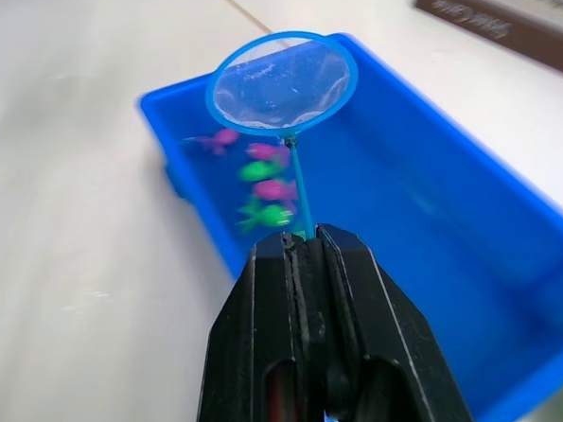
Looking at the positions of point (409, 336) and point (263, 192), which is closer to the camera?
point (409, 336)

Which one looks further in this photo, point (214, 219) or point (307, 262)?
point (214, 219)

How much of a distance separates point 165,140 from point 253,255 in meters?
0.208

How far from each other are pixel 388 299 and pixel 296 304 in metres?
0.016

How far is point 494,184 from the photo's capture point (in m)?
0.262

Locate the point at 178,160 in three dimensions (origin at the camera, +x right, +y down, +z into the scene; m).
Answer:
(-0.070, -0.034, 0.250)

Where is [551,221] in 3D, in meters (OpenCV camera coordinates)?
(0.168, 0.007, 0.228)

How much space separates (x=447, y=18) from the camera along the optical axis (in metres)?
0.498

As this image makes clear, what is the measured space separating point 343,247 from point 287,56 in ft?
0.481

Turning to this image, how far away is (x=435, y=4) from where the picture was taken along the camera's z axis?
1.628 feet

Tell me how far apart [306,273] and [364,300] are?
0.013 m

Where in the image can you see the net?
(282, 82)

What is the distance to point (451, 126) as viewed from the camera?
27.3 centimetres

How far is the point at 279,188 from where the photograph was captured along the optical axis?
0.919 ft

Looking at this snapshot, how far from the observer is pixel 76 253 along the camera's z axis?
30.0cm

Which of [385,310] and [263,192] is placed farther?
[263,192]

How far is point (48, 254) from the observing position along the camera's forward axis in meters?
0.298

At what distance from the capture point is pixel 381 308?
6.2 cm
